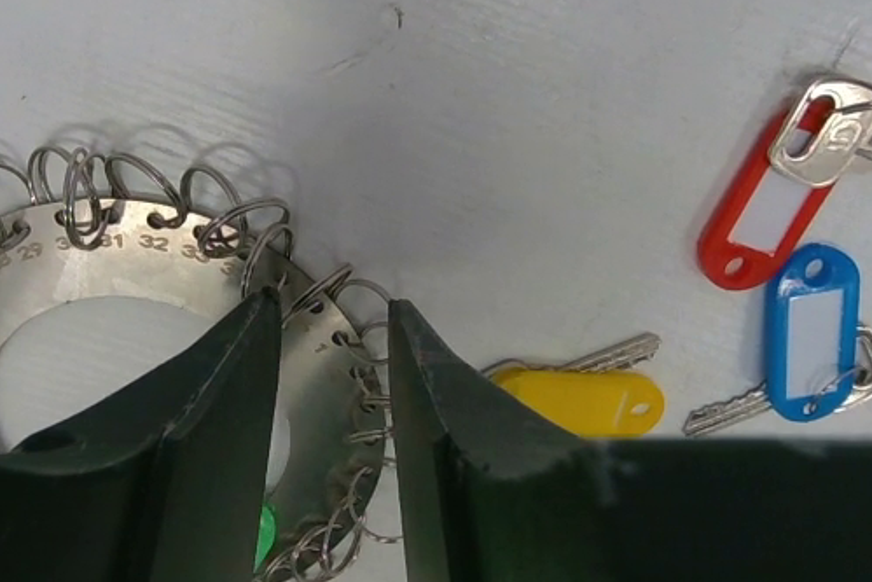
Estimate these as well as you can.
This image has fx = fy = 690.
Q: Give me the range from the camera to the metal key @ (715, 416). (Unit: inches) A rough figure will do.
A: 7 inches
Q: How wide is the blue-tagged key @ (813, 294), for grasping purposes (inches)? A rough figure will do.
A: 1 inch
